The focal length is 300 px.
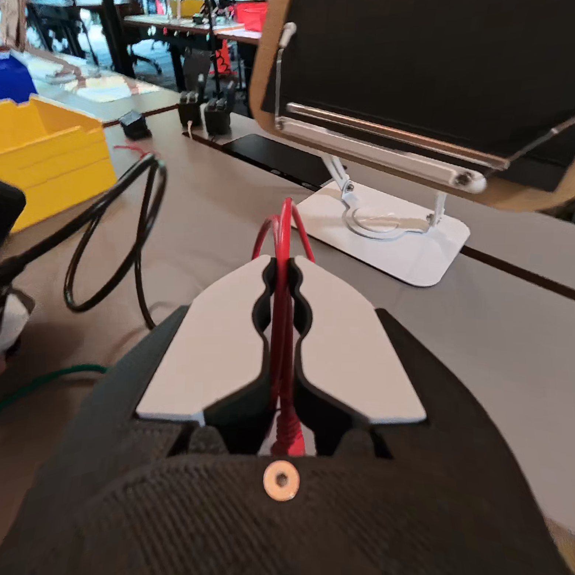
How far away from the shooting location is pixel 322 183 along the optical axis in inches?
19.97

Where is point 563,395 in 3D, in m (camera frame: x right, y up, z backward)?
(0.235, -0.091, -0.263)

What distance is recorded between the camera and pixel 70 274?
30.0 cm

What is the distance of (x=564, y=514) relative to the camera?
0.21 metres

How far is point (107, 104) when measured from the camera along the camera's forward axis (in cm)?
77.8

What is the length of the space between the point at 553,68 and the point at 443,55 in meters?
0.07

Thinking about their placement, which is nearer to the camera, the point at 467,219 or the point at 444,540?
the point at 444,540

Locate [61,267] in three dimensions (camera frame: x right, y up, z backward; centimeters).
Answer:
(-27.8, 2.5, -35.9)

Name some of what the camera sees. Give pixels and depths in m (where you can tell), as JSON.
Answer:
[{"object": "white stand", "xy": [389, 239], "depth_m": 0.401}, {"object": "thin red ethernet cord", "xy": [283, 228]}, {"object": "yellow bin", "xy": [14, 144]}]

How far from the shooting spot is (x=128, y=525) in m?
0.05

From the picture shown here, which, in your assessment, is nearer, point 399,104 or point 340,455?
point 340,455

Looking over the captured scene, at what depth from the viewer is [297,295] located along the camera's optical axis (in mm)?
104

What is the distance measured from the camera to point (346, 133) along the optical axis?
0.29 m

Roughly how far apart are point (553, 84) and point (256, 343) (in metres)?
0.27

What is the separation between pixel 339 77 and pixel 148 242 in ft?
0.98

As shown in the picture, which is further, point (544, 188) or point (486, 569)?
point (544, 188)

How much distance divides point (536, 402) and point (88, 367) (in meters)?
0.39

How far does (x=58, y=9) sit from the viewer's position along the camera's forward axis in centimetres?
290.0
